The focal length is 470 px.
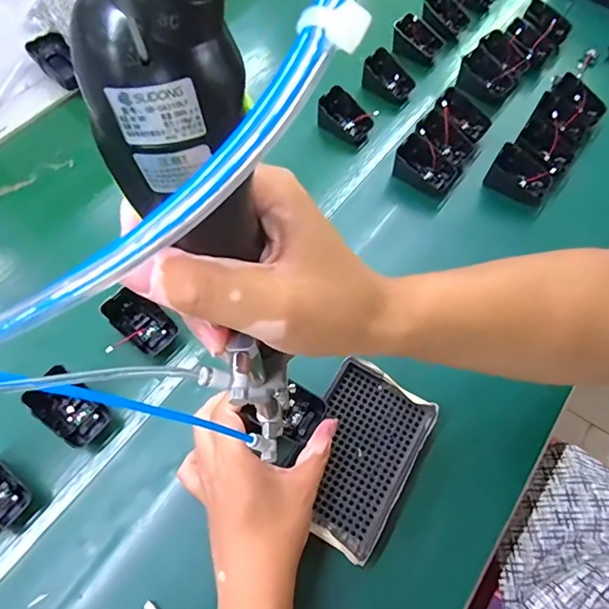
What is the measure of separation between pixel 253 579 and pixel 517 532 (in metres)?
0.28

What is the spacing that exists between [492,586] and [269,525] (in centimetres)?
25.2

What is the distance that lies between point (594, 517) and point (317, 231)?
0.44 m

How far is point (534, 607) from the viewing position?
358mm

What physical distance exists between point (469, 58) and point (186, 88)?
0.59 meters

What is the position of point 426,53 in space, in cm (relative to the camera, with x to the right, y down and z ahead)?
(16.8, -34.7, 64.4)

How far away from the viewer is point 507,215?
549 millimetres

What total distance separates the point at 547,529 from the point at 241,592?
1.024 ft

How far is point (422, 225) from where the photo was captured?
0.53 m

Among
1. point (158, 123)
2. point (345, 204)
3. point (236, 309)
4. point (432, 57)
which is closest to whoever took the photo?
point (158, 123)

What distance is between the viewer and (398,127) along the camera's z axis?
23.50 inches

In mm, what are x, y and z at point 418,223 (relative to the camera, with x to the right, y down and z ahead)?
(129, -92, 527)

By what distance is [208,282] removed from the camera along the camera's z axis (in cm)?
17.0

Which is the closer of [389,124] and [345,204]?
[345,204]

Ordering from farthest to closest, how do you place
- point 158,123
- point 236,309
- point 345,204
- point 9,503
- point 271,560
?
point 345,204
point 9,503
point 271,560
point 236,309
point 158,123

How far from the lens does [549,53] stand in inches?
25.30

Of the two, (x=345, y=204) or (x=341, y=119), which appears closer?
(x=345, y=204)

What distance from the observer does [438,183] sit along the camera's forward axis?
0.54 metres

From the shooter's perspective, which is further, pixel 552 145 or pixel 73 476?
pixel 552 145

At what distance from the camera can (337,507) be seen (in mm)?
377

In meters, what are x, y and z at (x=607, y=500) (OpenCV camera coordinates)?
(0.302, 0.196, 0.465)

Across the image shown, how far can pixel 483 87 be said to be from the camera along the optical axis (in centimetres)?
59.9

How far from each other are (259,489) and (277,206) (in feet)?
0.69
